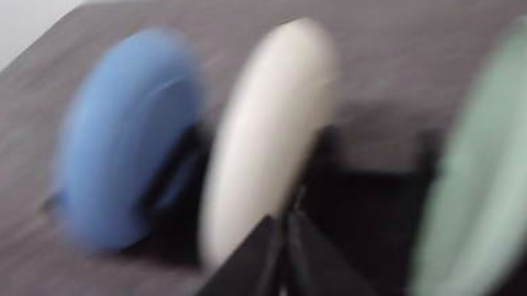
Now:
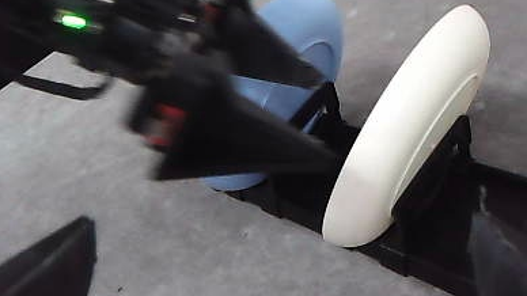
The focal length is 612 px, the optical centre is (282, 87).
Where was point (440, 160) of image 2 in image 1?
[312, 172]
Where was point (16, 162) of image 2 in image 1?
out of view
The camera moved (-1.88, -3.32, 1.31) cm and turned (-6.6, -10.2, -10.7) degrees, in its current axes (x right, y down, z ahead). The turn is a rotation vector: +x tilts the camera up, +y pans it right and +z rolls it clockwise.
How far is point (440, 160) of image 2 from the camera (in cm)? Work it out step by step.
In image 1: (312, 172)
Lens distortion: small
With the camera's turn undone = (312, 172) rotated by (6.6, 10.2, 10.7) degrees = (412, 117)
Shift in y = 117 - 160 = -43 px
Pixels from centre = 117 - 87 = 30 px
Depth = (focal length * move down - pixels from centre * move ahead) / shift = (612 * (-3.32) - 30 * 1.31) / (-43) = (-2031.84 - 39.3) / (-43) = -2071.14 / (-43) = 48.2 cm
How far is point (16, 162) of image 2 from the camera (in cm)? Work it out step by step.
In image 1: out of view, so can't triangulate
Estimated depth ≈ 76.6 cm
